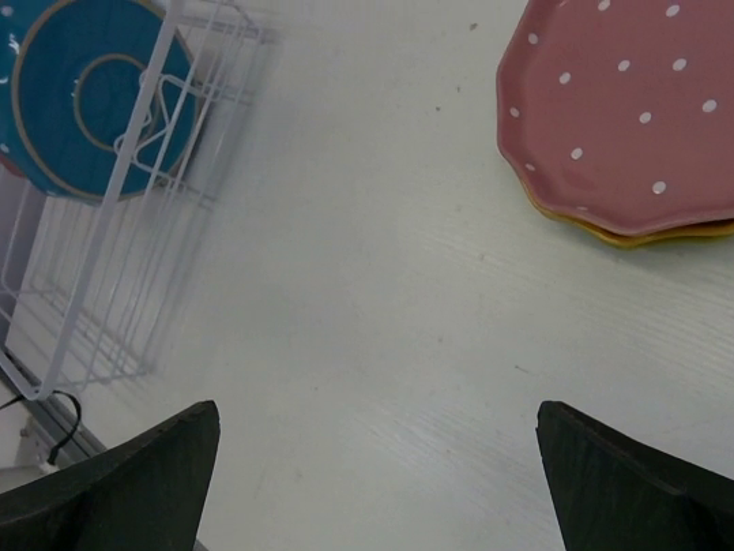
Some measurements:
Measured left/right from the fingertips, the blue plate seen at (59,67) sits 24.6 cm left.
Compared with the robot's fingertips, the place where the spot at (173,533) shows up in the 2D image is lower.
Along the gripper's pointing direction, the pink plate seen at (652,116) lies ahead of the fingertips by 17.9 cm.
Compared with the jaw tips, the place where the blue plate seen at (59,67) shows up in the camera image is higher.
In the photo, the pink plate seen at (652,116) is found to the right of the gripper.
